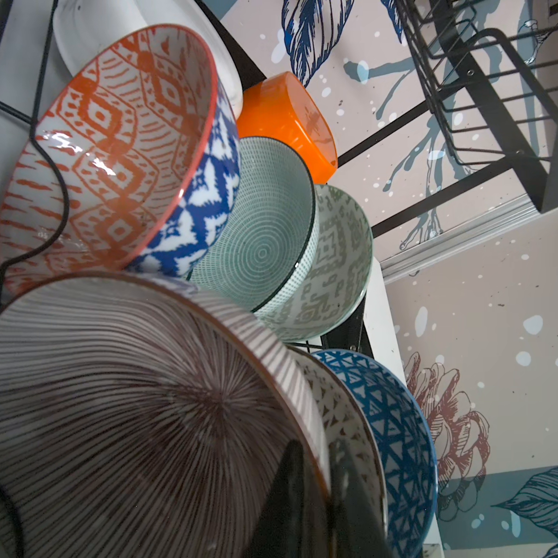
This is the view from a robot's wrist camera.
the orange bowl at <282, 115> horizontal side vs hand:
Left
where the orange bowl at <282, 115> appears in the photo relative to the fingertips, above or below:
Above
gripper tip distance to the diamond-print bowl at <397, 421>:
113 mm
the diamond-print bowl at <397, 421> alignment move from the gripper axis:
Right by 51 mm and down by 73 mm
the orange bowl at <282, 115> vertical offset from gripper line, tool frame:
Up by 82 mm
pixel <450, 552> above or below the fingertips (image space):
Below
